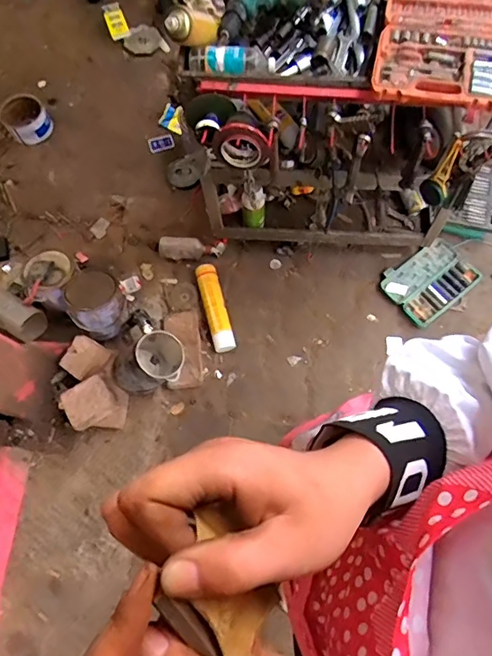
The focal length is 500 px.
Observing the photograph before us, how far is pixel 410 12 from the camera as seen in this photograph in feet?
3.100

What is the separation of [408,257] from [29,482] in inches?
52.03

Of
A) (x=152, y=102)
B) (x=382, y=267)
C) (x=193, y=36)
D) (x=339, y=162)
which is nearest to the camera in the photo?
(x=193, y=36)

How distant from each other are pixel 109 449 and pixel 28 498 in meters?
0.255

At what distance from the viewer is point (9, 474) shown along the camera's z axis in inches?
57.23

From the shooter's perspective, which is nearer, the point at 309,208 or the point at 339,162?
the point at 339,162

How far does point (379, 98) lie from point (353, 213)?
2.197ft

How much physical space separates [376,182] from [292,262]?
461mm

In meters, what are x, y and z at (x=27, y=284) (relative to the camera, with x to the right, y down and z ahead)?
(-0.628, -0.127, 1.469)

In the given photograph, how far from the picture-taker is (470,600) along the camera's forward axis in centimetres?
24.2

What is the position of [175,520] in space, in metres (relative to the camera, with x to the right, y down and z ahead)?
(-0.028, 0.078, 0.204)

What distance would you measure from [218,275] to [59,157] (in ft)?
2.454

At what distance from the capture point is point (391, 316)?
1.536 meters

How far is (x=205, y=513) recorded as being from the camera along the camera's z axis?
0.221 metres

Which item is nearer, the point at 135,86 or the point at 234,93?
the point at 234,93

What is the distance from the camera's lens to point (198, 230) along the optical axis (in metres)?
1.694

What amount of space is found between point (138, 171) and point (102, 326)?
613 mm

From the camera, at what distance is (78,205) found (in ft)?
5.774

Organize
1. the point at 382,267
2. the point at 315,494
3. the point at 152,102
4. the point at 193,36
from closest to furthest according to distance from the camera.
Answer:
the point at 315,494
the point at 193,36
the point at 382,267
the point at 152,102

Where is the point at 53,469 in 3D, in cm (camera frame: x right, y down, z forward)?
(-54.8, 40.4, 145.9)

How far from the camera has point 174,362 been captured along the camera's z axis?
4.933 ft

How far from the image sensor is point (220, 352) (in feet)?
5.113

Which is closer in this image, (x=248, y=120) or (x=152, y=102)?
(x=248, y=120)
